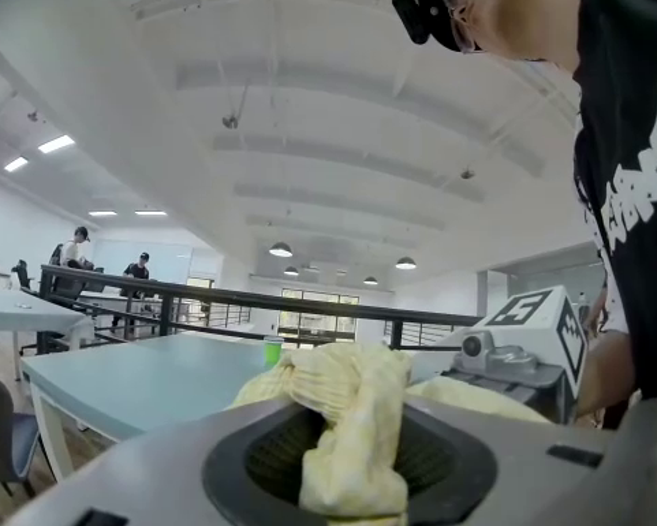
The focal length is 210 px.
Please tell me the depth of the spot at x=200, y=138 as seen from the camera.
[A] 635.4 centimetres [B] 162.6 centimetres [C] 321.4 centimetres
[C]
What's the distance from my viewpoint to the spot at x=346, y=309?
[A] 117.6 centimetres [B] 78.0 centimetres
[A]
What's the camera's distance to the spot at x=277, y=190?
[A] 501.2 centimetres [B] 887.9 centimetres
[A]
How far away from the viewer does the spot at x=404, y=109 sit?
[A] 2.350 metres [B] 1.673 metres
[A]
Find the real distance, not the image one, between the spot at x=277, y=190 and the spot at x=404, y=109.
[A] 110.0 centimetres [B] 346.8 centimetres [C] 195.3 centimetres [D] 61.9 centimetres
[B]
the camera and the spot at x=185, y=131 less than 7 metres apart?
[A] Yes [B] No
[A]
